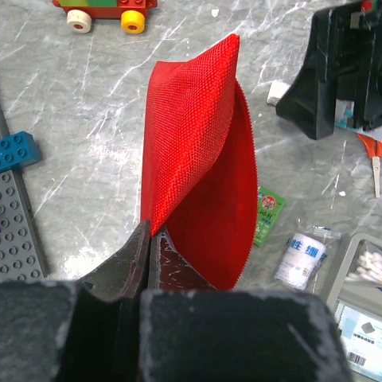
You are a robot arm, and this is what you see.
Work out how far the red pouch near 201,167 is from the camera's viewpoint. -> around 0.128 m
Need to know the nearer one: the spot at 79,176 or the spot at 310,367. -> the spot at 310,367
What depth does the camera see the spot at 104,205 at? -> around 0.354 m
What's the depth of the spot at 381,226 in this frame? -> around 0.361 m
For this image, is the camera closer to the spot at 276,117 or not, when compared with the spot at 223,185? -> no
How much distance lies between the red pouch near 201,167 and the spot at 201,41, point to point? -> around 0.296 m
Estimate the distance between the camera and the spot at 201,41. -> around 0.371 m
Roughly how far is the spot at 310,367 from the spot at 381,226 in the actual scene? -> around 0.388 m
